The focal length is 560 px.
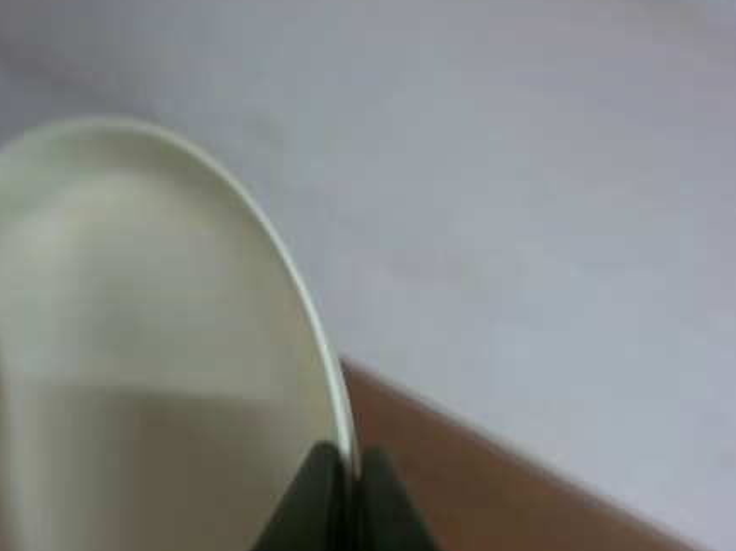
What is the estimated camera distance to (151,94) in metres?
0.476

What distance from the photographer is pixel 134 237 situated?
11.9cm

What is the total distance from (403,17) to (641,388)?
347 mm

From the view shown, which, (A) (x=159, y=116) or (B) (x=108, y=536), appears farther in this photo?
(A) (x=159, y=116)

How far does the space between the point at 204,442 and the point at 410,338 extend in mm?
391

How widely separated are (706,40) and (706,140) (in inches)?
2.52

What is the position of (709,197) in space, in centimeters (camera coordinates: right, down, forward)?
(23.5, -5.4, 38.8)

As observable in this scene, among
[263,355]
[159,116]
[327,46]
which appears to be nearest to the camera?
[263,355]

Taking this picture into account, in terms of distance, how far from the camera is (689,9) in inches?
13.59

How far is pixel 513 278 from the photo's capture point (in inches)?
17.88

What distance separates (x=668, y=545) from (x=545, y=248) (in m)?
0.307

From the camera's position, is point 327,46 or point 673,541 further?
point 673,541

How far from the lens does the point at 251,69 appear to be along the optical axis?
0.441 m

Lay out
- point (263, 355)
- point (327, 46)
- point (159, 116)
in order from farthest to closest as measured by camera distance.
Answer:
point (159, 116), point (327, 46), point (263, 355)

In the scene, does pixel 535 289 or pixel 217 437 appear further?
pixel 535 289

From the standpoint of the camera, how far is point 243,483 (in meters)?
0.118

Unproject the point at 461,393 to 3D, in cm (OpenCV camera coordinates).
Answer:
(8.5, 10.8, 51.2)

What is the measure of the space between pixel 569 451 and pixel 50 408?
47.3 cm

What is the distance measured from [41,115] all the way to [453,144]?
0.393 meters

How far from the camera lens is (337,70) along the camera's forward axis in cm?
42.3

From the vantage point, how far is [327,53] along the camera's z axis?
0.419 m

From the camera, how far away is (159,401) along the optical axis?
0.398ft

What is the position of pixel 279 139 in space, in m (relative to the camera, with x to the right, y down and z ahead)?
(-0.075, -0.115, 0.461)
